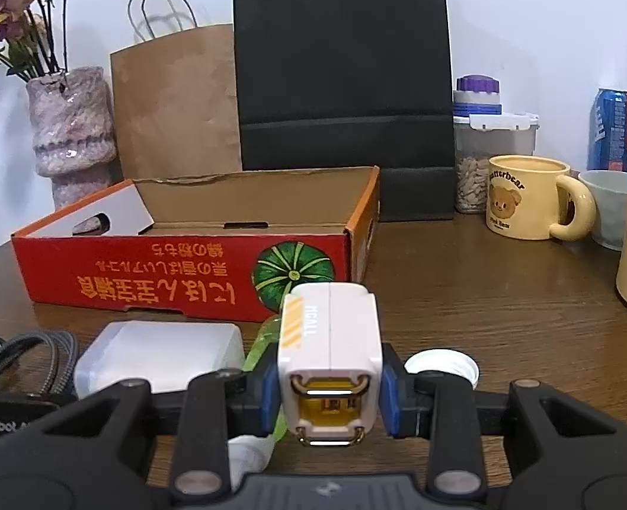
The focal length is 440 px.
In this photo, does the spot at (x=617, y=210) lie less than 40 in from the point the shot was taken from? Yep.
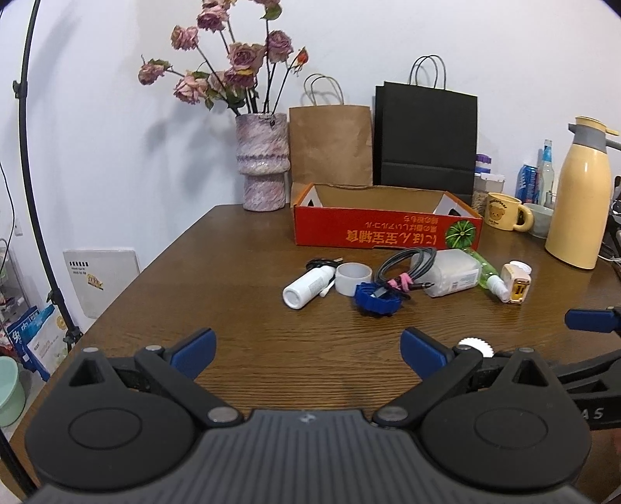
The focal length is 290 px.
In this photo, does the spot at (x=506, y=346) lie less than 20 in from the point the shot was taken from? Yep.
